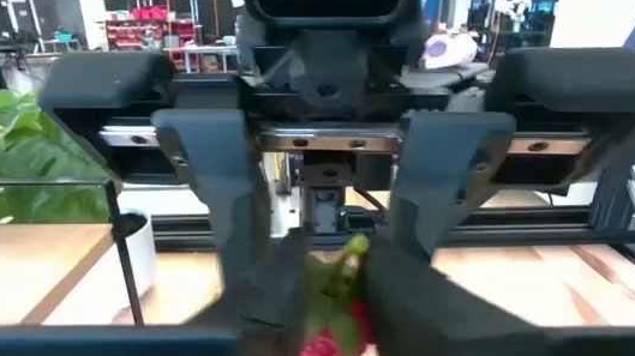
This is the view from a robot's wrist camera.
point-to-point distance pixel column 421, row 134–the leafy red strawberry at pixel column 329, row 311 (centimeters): 5.5
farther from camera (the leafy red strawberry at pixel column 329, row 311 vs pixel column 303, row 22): pixel column 303, row 22
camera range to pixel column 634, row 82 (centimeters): 10.8
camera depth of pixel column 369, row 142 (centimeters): 13.6
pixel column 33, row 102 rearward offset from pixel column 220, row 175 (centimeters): 20.6
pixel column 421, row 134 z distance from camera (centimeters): 11.2
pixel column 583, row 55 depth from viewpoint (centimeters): 11.3
